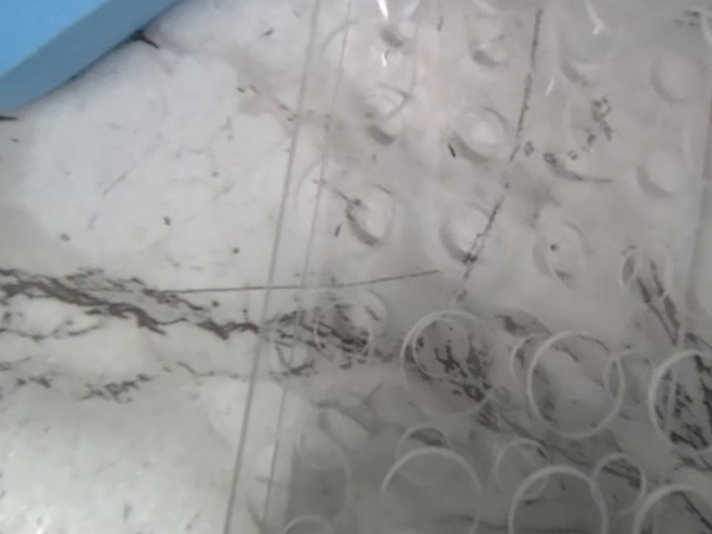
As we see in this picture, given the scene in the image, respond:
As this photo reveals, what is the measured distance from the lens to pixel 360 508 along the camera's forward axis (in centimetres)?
11.5

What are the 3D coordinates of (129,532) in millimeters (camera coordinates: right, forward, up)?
(-41, 120, -47)

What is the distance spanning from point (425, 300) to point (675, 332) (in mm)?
52

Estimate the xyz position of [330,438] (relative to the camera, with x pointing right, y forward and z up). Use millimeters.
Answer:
(-4, 116, -31)

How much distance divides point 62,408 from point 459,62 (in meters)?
0.100

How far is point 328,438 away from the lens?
116 mm

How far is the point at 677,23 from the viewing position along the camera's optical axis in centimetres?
11.0

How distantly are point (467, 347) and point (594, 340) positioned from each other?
26mm

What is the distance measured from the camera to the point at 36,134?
12.4cm

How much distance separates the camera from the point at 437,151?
115 mm

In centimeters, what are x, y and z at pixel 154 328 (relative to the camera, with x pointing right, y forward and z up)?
(-3.7, 12.0, -1.1)

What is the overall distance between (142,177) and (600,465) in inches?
4.17

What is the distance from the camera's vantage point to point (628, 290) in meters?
0.110

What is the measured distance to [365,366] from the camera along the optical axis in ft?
0.379

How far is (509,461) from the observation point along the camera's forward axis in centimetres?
11.2

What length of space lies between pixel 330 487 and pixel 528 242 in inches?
2.37

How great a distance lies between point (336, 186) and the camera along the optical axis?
0.384 feet
